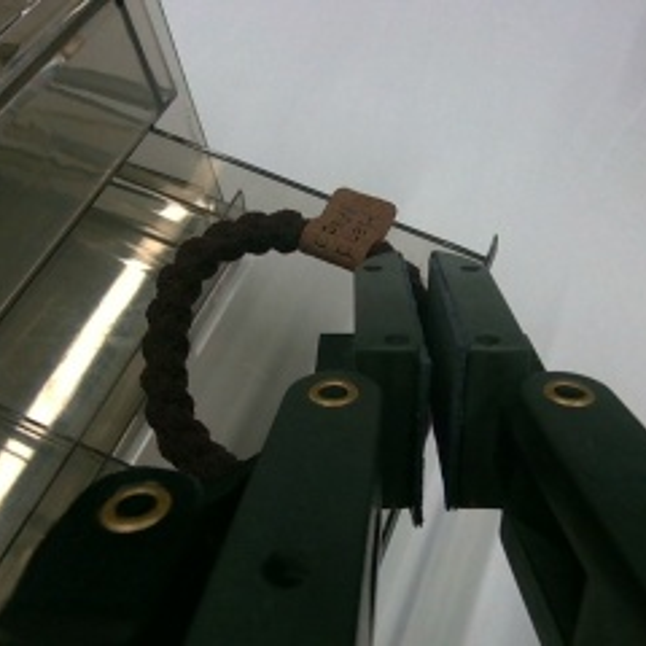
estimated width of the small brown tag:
1cm
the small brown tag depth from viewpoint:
10cm
